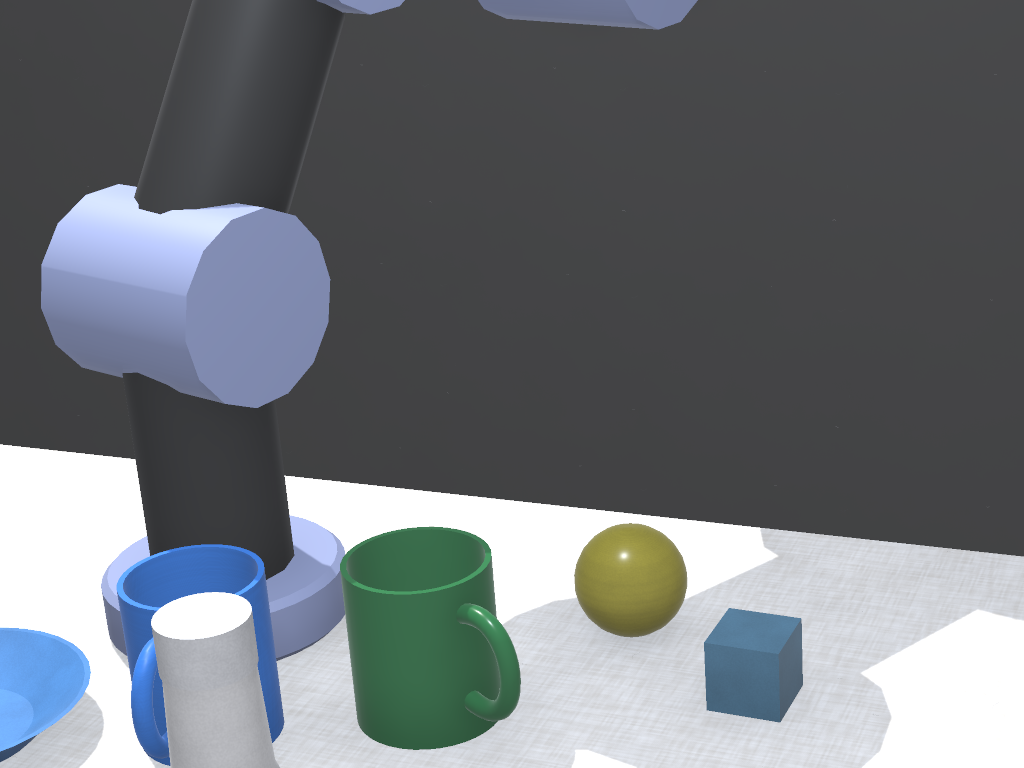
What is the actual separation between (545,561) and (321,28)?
1.087 feet

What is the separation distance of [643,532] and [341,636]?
0.580 feet

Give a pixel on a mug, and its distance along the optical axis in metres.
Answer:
(426, 638), 0.911 metres

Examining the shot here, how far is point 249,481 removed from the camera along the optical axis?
1.016 m

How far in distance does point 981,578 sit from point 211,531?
41.9 cm

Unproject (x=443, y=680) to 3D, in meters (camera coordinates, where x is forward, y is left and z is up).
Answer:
(0.921, 0.033, -0.142)

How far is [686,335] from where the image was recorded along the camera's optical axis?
1258 mm

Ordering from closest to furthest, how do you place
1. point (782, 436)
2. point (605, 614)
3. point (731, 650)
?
point (731, 650), point (605, 614), point (782, 436)

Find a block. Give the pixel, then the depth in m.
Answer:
(753, 664), 0.927 m

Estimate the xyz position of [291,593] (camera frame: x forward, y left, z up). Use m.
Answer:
(1.022, 0.117, -0.111)

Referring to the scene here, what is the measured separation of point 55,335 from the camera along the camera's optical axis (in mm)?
1014

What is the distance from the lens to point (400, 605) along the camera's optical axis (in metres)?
0.905

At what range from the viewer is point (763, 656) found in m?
0.923

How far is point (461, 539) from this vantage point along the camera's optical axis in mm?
962

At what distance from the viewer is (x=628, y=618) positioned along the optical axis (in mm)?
995

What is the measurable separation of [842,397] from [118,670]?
489 mm

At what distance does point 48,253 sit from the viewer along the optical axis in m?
1.003

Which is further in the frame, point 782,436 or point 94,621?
point 782,436

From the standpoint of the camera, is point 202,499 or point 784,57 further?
point 784,57
